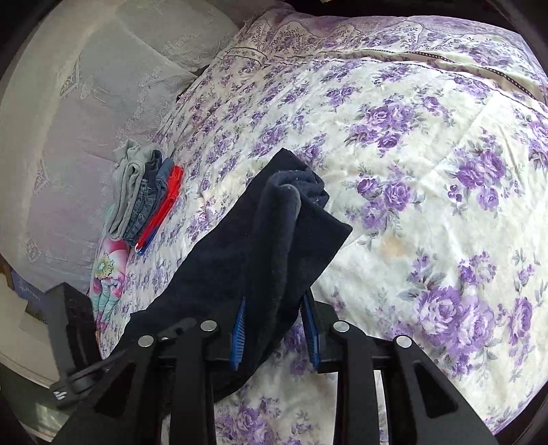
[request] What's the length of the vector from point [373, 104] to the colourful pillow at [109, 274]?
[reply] 73.3 centimetres
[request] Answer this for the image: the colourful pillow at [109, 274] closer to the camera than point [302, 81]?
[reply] No
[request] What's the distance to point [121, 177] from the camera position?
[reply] 39.4 centimetres
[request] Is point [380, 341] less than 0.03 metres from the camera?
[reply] No
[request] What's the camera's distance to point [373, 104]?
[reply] 16.2 centimetres
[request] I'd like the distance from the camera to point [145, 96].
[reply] 50.9 centimetres
